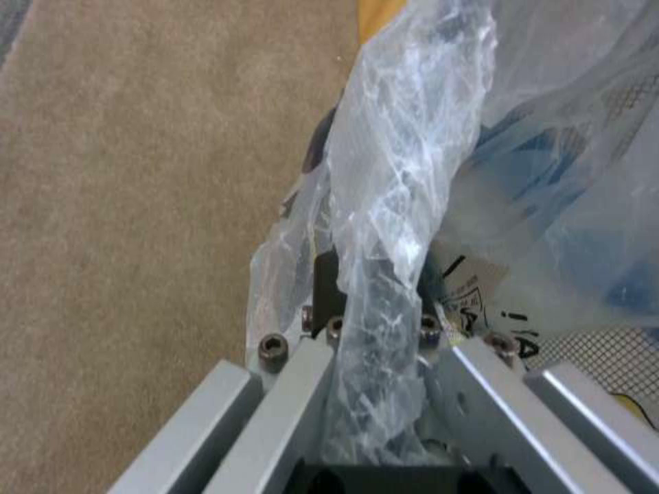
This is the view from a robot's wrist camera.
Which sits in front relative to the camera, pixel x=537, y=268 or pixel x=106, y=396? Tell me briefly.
In the depth comparison of pixel x=537, y=268 and pixel x=106, y=396, the closer one is pixel x=537, y=268.
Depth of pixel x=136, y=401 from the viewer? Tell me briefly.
Looking through the camera, pixel x=136, y=401 is about 37.7 centimetres away.
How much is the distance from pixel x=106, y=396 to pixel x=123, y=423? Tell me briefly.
Going straight from pixel x=106, y=396 to pixel x=123, y=423 covers 3.0 centimetres.
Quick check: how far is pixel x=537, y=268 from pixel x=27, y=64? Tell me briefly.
A straight line from pixel x=537, y=268 to pixel x=27, y=64 would be 61.0 centimetres long.
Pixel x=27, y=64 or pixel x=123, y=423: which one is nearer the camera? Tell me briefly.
Out of pixel x=27, y=64 and pixel x=123, y=423, closest to the camera is pixel x=123, y=423.
